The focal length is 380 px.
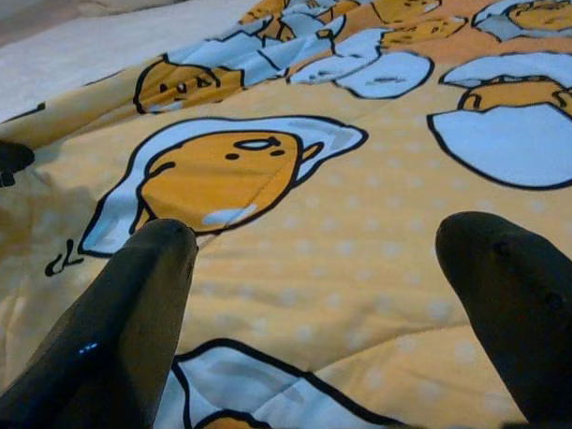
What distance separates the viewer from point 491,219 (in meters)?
0.088

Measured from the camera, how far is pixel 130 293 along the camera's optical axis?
6.7 centimetres

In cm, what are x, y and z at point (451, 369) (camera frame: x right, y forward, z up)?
(8.0, 18.2, -7.5)

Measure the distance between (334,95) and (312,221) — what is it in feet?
0.667

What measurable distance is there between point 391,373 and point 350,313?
3.7 cm

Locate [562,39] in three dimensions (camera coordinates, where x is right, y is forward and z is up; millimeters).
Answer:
(309, 418, 196)

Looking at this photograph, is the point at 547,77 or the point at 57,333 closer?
the point at 57,333

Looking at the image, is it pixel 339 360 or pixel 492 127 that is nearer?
pixel 339 360

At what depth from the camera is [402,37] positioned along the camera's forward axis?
532 millimetres

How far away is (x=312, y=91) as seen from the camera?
43.7 cm

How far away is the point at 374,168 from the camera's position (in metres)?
0.300

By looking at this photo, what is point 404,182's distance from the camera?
28.0cm

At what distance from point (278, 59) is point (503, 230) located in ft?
1.681

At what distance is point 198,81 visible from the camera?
47.4cm

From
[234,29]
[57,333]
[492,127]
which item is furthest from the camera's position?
[234,29]

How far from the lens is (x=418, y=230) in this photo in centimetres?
24.3

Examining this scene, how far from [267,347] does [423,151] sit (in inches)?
7.65

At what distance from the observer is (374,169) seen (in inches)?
11.78

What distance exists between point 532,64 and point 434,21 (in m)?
0.235

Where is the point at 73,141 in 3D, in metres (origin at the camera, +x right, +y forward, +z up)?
(-0.216, 0.387, 0.074)

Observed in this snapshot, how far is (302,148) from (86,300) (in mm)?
291

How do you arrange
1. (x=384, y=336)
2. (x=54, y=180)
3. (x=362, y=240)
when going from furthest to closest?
1. (x=54, y=180)
2. (x=362, y=240)
3. (x=384, y=336)
